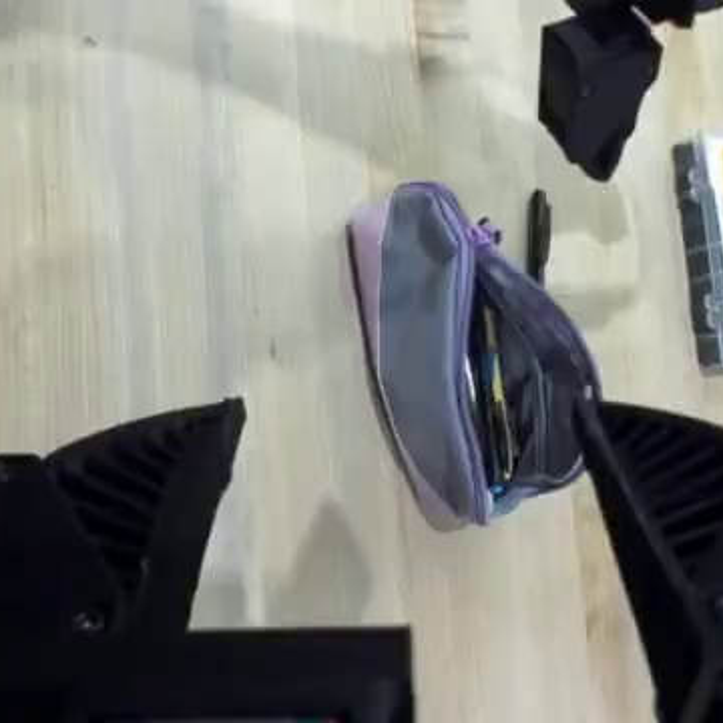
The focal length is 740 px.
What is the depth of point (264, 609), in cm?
44.0
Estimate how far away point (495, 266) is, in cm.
43.3
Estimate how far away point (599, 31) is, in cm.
32.4
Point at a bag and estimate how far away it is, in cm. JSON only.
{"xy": [448, 390], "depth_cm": 42.6}
